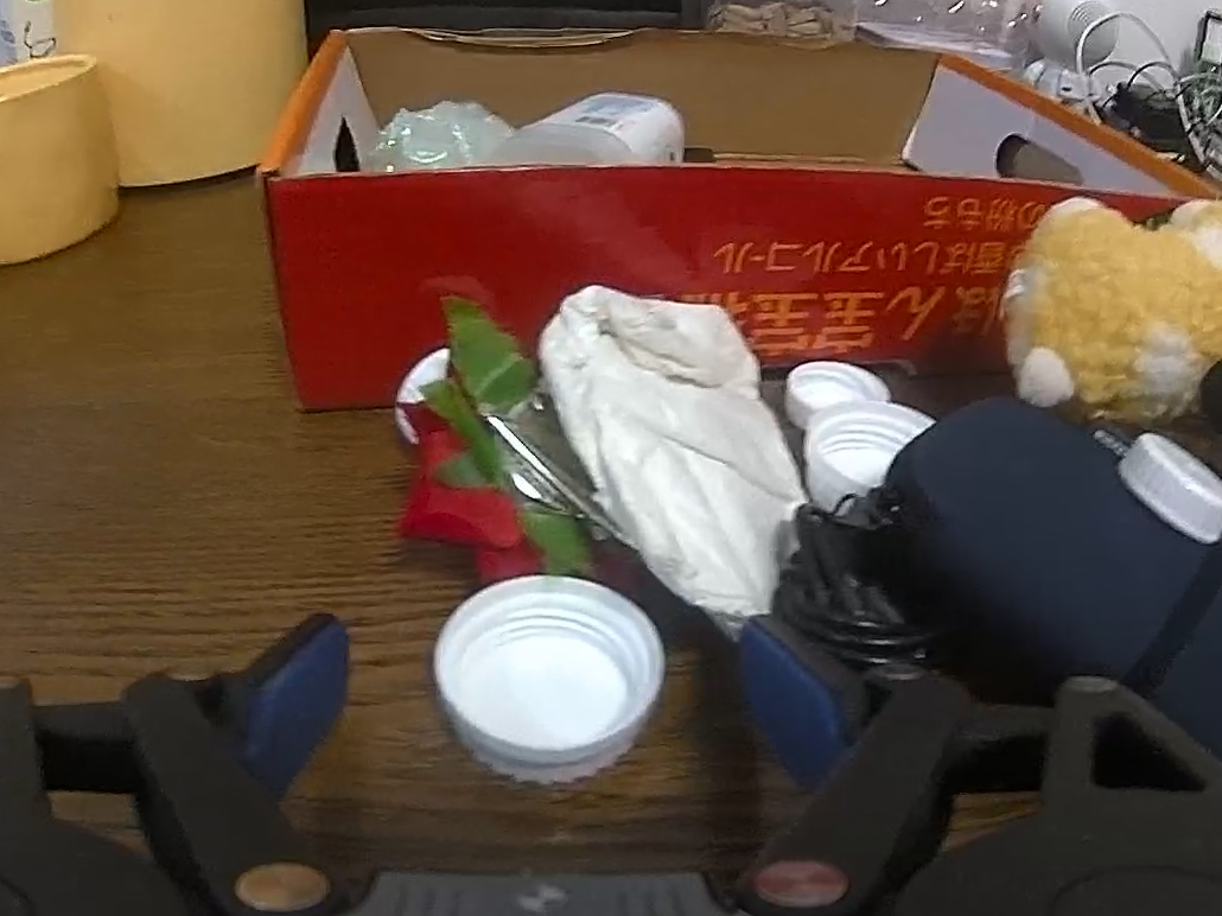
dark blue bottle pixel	(1088, 568)
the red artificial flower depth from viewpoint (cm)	17.6
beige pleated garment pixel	beige pleated garment not found
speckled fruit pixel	can't see any speckled fruit
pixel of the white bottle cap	(547, 694)
